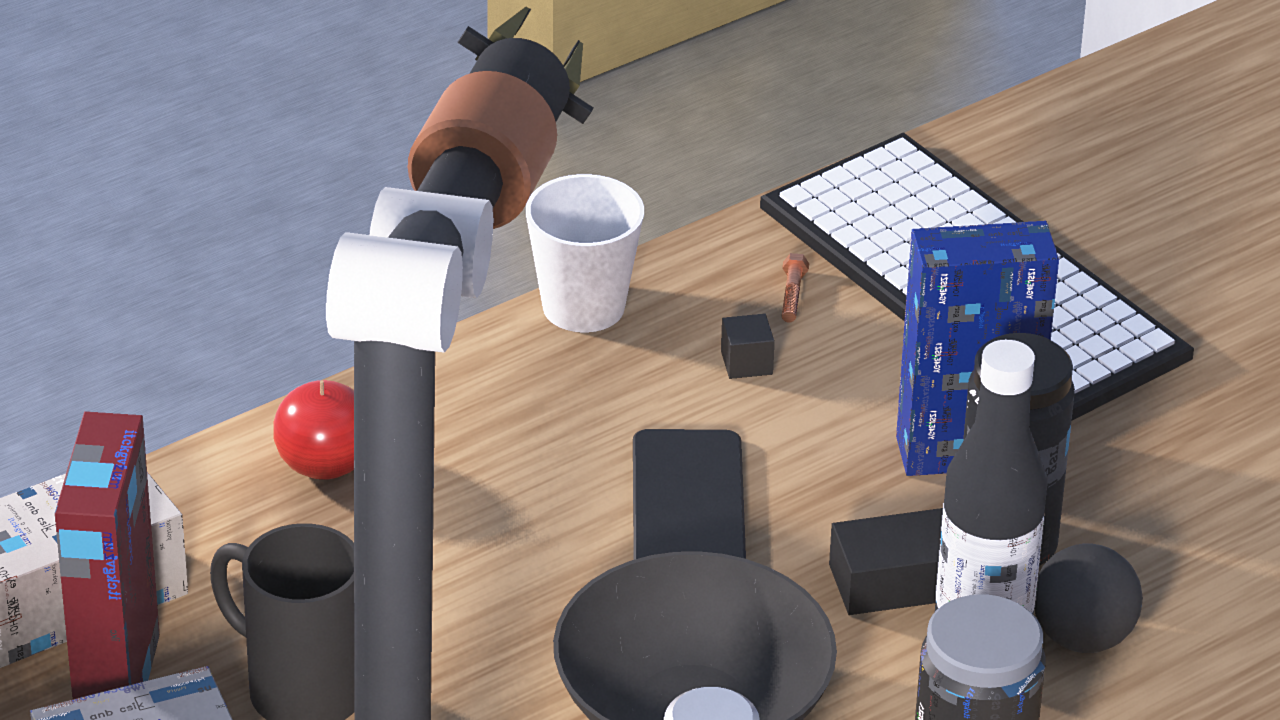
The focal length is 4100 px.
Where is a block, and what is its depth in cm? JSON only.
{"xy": [747, 346], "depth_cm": 269.9}
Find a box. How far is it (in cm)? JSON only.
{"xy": [107, 556], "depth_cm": 235.0}
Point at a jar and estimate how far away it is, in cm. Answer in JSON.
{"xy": [981, 662], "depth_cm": 231.1}
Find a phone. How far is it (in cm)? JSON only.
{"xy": [688, 492], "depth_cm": 261.2}
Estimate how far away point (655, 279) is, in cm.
279.6
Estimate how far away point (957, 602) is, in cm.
235.0
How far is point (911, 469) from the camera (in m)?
2.637
